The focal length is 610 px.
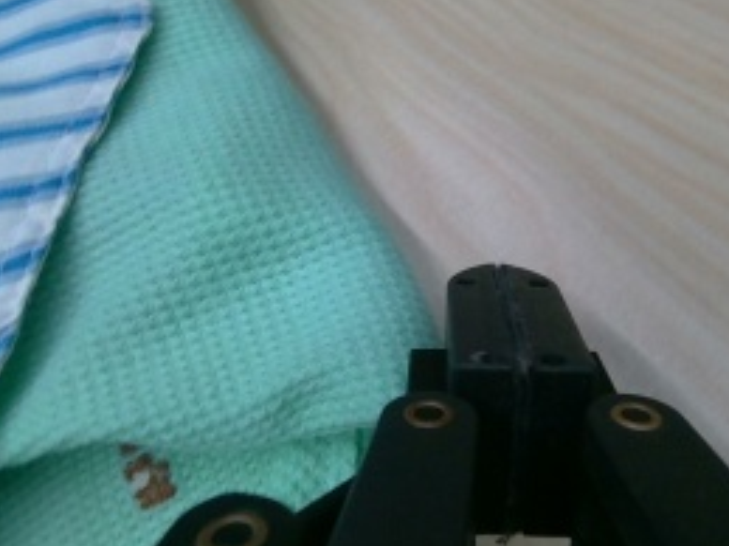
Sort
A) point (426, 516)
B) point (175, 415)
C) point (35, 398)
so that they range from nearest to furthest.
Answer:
point (426, 516) < point (175, 415) < point (35, 398)

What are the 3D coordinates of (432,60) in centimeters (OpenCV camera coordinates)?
(1.7, -5.4, 15.4)

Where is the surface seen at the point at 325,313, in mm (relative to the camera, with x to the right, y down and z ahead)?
(-6, 6, 94)

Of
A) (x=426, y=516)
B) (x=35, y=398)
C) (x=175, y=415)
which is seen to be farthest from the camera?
(x=35, y=398)

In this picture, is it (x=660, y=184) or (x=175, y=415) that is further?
(x=660, y=184)

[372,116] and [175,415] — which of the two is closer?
[175,415]

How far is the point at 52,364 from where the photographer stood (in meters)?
0.124

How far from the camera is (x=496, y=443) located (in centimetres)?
7.2

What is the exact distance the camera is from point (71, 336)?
0.126 metres

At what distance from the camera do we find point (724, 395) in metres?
0.107

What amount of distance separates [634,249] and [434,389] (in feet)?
0.224

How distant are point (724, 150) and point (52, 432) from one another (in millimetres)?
139

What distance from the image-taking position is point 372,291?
0.095 m

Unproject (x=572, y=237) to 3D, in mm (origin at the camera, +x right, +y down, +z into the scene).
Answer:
(45, -8, 127)

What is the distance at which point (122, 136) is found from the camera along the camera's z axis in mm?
143

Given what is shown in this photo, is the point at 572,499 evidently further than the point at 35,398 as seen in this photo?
No

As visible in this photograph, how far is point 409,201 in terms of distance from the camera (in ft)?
0.455

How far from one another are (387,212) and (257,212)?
1.86 inches

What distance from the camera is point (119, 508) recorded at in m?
0.096

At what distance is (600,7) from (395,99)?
0.193ft

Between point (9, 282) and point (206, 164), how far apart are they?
0.046 m

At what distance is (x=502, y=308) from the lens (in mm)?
84

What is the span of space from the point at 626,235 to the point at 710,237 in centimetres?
1.7
